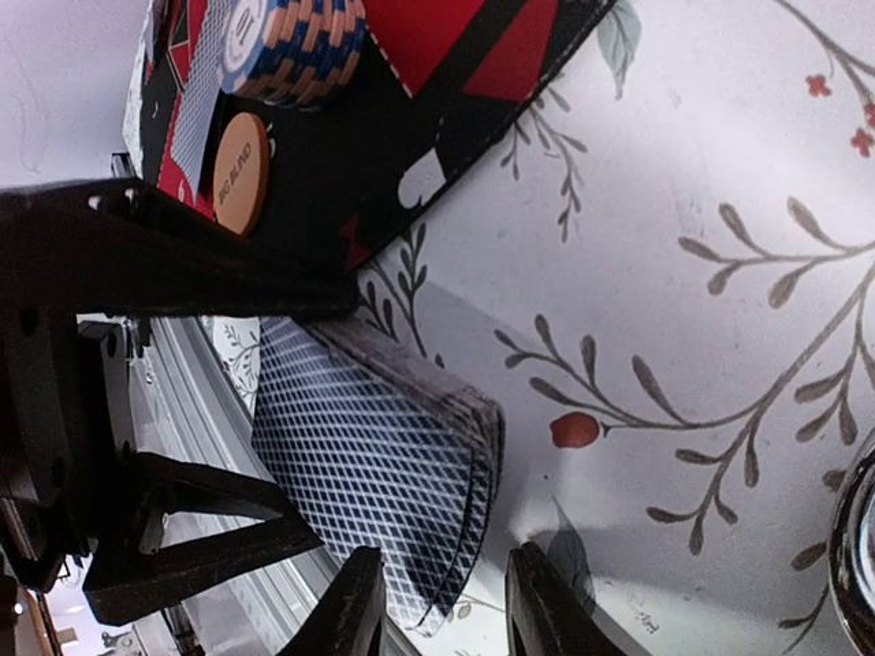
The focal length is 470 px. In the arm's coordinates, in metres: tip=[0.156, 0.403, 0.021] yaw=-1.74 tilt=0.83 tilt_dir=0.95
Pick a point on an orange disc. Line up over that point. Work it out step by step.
Orange disc: pixel (244, 149)
Where the gripper would land: (446, 563)
Offset right in the picture ~ -0.101 m
Offset up in the picture ~ 0.112 m
Picture right, in the arm's axes = (cos(yaw), sin(yaw)) = (cos(-1.74), sin(-1.74)) = (-0.168, -0.986)
Picture up, in the arm's axes = (-sin(yaw), cos(yaw)) = (0.986, -0.168)
Move = offset right * picture right + offset up * picture up = -0.101 * (-0.168, -0.986) + 0.112 * (0.986, -0.168) = (0.127, 0.081) m
New position = tip + move = (0.156, 0.403) + (0.127, 0.081) = (0.283, 0.484) m
Length of the move = sqrt(0.127**2 + 0.081**2) = 0.151 m
Lined up before moving (within 0.02 m)? 0.151 >= 0.02, so no
